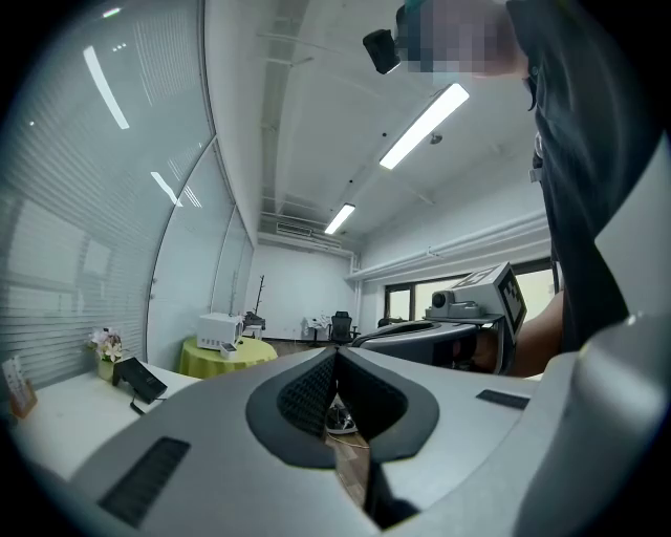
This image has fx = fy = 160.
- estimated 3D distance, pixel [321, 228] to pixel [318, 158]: 7.0 ft
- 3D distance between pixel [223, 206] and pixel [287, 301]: 9.5 ft
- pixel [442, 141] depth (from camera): 5.2 ft
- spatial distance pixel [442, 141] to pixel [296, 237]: 12.0 ft
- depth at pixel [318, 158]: 7.7 ft
